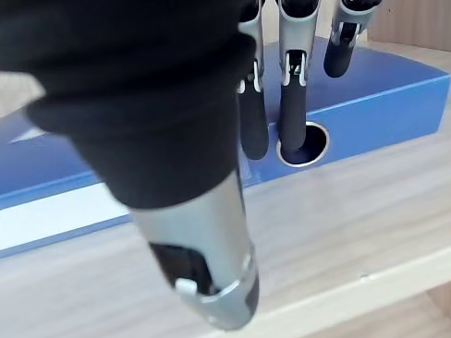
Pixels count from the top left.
The width across the small black handle @ (292, 104) works out to 1.2 centimeters.
Taking its longest dimension, the small black handle @ (292, 104) measures about 3.8 centimeters.
The range from the camera to the white strip @ (54, 215) is 15.5 centimeters.
